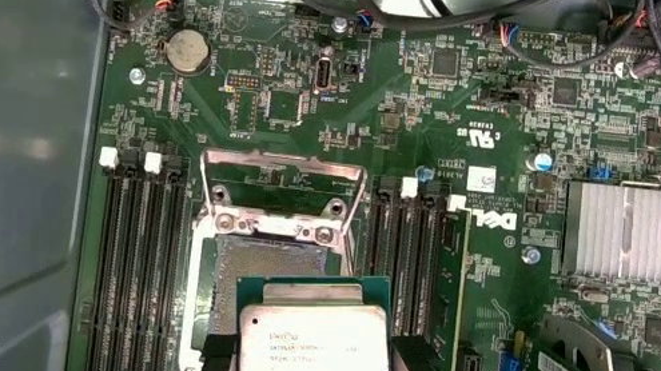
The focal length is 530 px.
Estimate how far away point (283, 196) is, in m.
0.251
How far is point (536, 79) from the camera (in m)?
0.250
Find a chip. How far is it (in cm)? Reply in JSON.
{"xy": [444, 63], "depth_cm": 25.2}
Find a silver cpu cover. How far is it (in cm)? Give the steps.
Position in the image: (622, 228)
Edge pixels: (616, 277), (625, 187)
Apparent span = √((625 − 616)² + (277 − 187)²) = 90 px
Actual span ≈ 4.1 cm
Depth = focal length × actual span / apparent span = 530 × 4.1 / 90 = 24.1 cm
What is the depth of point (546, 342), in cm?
21.5
